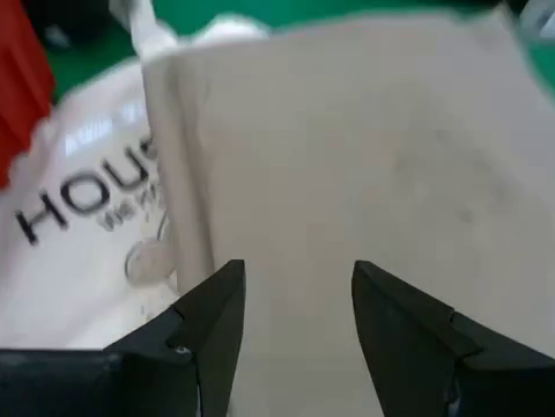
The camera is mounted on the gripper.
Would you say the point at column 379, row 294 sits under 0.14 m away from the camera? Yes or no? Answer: yes
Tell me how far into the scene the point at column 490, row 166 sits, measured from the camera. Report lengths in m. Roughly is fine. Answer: Estimated at 0.22 m.
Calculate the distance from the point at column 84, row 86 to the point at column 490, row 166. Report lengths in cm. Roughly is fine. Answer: I'd say 29 cm.
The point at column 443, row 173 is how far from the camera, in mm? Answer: 218 mm, roughly.
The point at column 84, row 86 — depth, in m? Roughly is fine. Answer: Maybe 0.29 m.
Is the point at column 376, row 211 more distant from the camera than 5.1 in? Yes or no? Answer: yes
